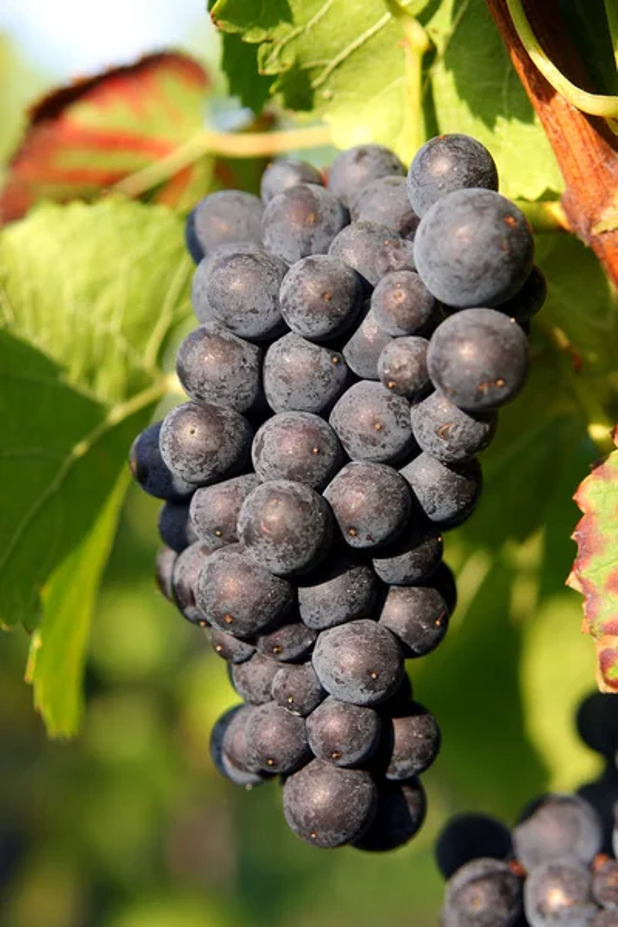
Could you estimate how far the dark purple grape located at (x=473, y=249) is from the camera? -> 23.8 cm or so.
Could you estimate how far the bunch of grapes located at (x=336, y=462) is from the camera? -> 25.7 cm or so.
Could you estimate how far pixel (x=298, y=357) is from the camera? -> 25.7 cm or so.
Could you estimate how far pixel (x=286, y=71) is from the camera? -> 30.1 cm or so.
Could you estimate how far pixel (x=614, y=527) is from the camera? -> 26.5 cm or so.
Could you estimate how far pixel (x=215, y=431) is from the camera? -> 25.7 cm or so.
